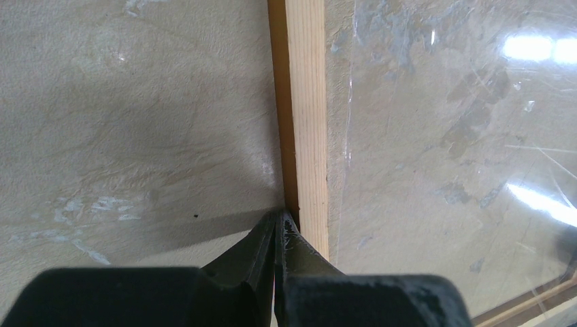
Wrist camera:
Camera distance of pixel (352, 178) in cm? Number only. -> 16.1
Along the viewing direction, how far away is pixel (120, 259) in cm? Number only. -> 13.0
Does pixel (401, 131) lie farther from the camera than pixel (70, 33)? Return a boolean. -> True
What's the depth of pixel (12, 159) in this frame in cm? Number only. -> 10.2
What's the distance from my viewpoint to pixel (500, 125) in cm? Number only. -> 18.8
Estimate the real-world distance between pixel (70, 33) and pixel (500, 125). I need it in cm. Number only. -> 22.9
How far is pixel (120, 259) away from pixel (352, 178) in cm? Number only. -> 12.0
What's the camera's distance to pixel (509, 41) in cm? Number only. -> 16.4
